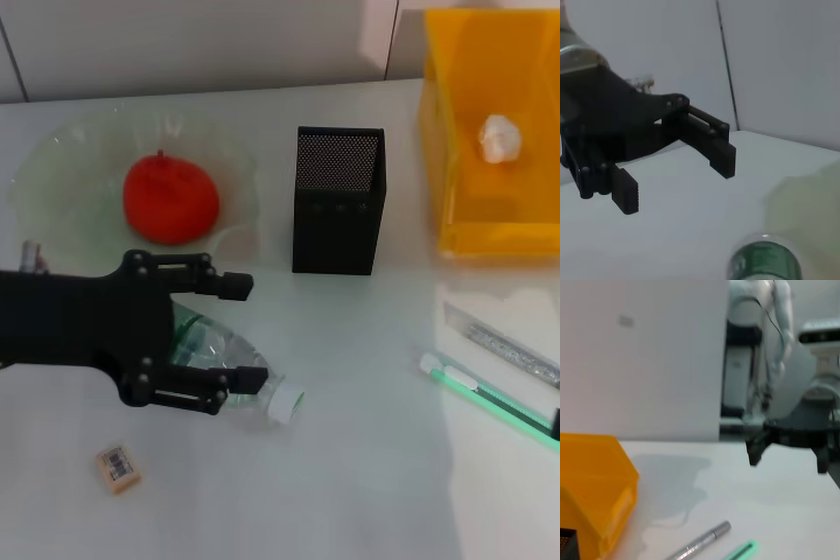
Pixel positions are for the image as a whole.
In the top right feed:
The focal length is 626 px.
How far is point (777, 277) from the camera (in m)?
0.438
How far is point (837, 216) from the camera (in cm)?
62.0
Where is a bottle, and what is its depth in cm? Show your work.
Pixel: (765, 278)
Edge pixels: (727, 273), (801, 273)
Size in the image = 801 − 727 = 74 px
Physical size ≈ 5.3 cm
Depth = focal length × physical size ÷ size in the image = 626 × 5.3 ÷ 74 = 44.8 cm
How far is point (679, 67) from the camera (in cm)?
104.9
